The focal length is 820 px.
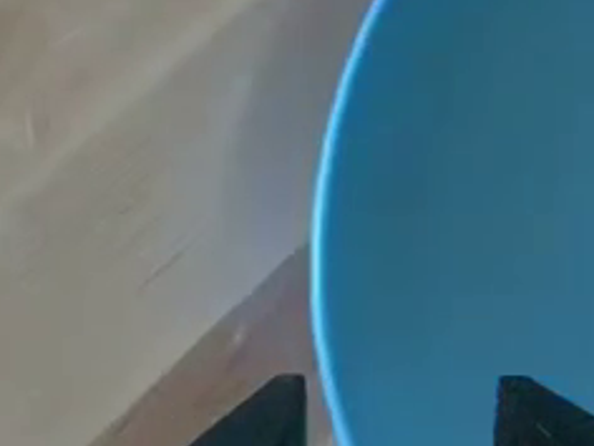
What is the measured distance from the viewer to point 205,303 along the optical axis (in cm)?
16.7

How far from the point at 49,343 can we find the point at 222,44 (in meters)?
0.069

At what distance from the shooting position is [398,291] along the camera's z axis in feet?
0.546

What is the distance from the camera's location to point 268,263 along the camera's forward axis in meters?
0.171

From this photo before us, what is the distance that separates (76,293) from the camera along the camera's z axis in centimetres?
15.9

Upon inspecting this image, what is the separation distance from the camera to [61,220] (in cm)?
15.9

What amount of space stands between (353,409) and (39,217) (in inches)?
2.74

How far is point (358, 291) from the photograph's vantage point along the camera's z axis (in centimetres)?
15.6

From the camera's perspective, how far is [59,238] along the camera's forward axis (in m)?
0.159

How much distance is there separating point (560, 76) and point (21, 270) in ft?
0.404

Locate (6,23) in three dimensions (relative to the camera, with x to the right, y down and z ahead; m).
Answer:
(-0.054, -0.037, 0.157)

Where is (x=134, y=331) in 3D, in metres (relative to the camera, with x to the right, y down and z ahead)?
(-0.032, 0.022, 0.162)

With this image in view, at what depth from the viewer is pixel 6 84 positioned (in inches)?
6.17

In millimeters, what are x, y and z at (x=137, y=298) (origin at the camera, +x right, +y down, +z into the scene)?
(-31, 15, 163)

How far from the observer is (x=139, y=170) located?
16.3 cm

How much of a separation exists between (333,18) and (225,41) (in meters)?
0.024
